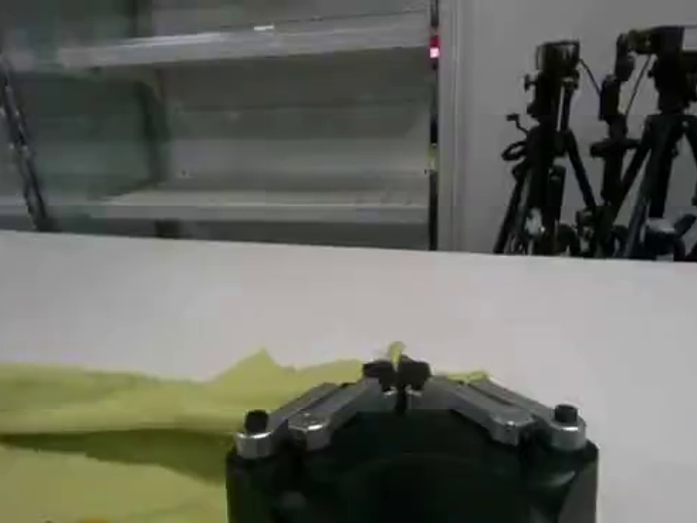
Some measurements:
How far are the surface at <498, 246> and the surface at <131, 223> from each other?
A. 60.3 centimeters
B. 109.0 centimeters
B. 109.0 centimeters
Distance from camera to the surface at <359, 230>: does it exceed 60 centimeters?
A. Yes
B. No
A. Yes
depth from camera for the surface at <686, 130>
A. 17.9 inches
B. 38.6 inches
B. 38.6 inches
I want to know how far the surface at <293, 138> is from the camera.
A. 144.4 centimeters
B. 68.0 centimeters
A. 144.4 centimeters
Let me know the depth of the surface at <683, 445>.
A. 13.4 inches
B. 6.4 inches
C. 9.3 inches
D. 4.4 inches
C. 9.3 inches
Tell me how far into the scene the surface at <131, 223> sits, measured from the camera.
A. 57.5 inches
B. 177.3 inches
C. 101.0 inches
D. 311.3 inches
A. 57.5 inches
